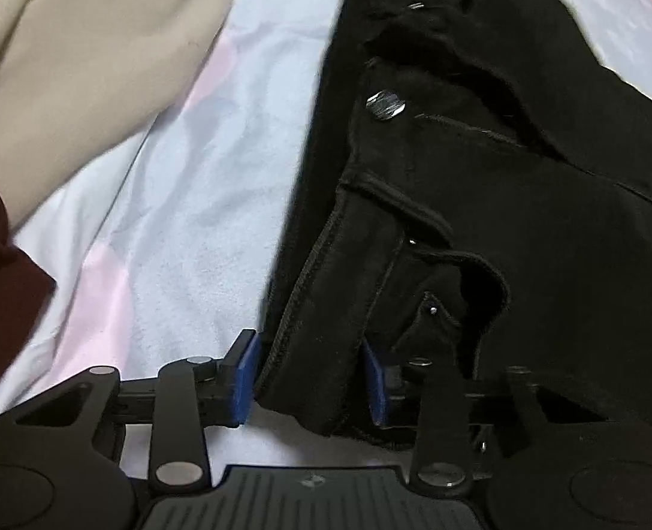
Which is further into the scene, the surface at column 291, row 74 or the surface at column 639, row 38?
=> surface at column 639, row 38
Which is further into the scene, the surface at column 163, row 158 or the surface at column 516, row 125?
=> surface at column 516, row 125
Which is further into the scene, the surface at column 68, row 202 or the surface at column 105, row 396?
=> surface at column 68, row 202
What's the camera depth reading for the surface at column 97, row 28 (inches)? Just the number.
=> 6.7
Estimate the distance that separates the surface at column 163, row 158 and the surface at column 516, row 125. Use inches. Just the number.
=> 7.7
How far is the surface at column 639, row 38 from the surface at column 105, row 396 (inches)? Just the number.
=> 33.8
